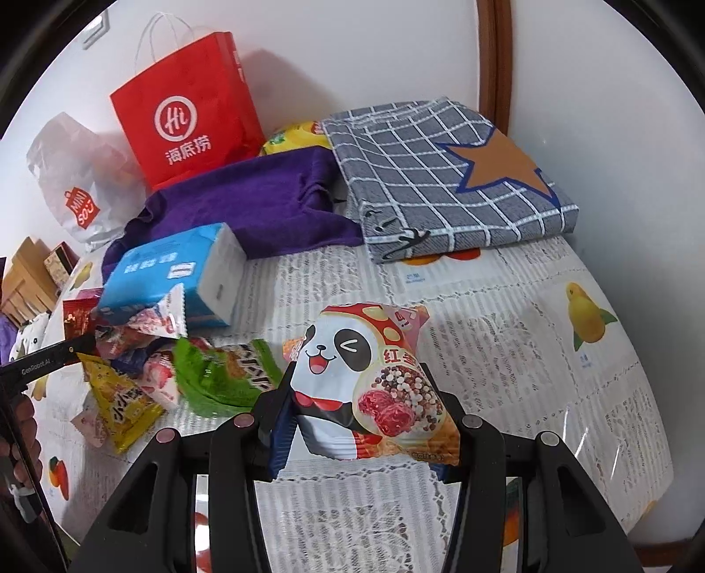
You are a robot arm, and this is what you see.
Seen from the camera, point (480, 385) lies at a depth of 16.4 cm.
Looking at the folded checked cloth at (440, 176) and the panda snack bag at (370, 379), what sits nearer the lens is the panda snack bag.
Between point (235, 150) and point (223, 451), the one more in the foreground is point (223, 451).
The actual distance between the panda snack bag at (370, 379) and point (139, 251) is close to 27.8 cm.
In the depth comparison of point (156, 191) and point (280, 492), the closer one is point (280, 492).
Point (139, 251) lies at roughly 21.3 cm from the camera.
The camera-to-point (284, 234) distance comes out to 24.8 cm.
